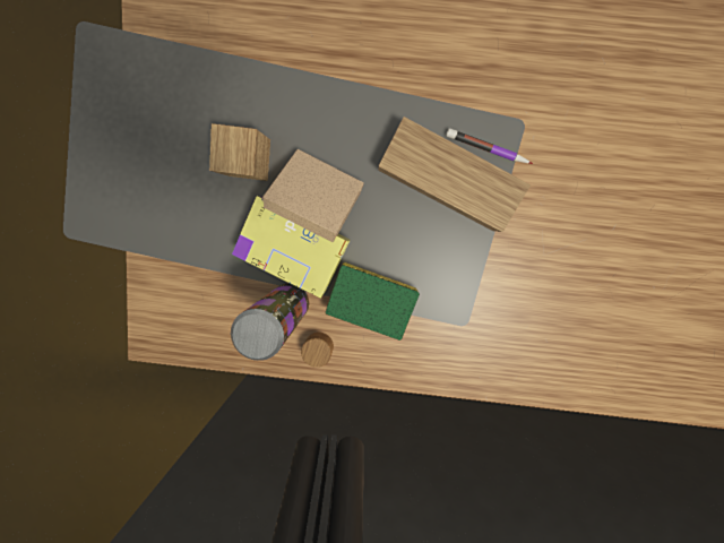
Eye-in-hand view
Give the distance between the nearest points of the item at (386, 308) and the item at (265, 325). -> Roughly 2.6cm.
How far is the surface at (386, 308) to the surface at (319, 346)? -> Roughly 10.3cm.
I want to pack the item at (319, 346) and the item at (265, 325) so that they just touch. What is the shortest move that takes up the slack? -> Roughly 2.7cm.
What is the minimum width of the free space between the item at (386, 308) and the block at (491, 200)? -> Roughly 11.2cm.
